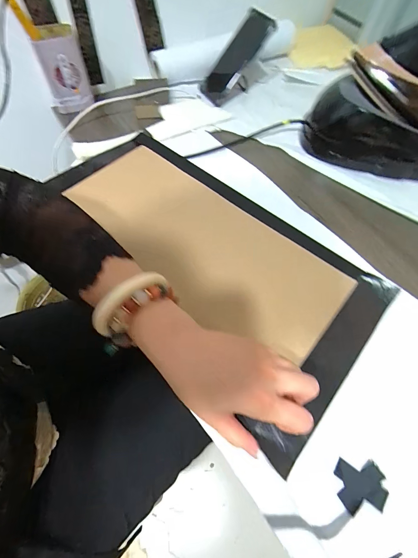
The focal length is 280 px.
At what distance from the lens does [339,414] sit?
28.9cm

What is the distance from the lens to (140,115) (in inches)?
21.47

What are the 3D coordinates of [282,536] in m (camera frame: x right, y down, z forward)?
(0.079, 0.275, 0.296)

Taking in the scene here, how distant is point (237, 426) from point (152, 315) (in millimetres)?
127

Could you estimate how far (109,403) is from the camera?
408 millimetres

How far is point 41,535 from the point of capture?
30.8 cm

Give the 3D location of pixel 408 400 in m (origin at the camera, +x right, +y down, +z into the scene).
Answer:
(0.237, 0.144, 0.327)

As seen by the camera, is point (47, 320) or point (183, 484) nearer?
point (47, 320)

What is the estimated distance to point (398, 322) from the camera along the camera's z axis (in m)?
0.346

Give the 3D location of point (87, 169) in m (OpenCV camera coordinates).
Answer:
(-0.194, -0.173, 0.440)

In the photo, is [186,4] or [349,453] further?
[186,4]

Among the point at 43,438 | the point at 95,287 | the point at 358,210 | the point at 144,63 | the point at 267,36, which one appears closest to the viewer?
the point at 95,287

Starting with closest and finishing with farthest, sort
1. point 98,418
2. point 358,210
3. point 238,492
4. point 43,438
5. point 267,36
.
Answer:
point 43,438
point 98,418
point 358,210
point 267,36
point 238,492

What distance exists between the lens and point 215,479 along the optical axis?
0.845m

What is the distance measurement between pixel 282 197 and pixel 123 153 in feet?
0.907

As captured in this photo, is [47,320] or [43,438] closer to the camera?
[43,438]

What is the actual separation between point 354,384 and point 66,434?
1.213 ft

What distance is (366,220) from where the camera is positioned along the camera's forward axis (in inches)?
16.95

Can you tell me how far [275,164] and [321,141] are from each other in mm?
107

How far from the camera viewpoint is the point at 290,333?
316 millimetres

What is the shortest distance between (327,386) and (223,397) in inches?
5.51

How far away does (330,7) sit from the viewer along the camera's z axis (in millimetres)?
747

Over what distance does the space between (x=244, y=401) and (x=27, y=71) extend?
63.9cm
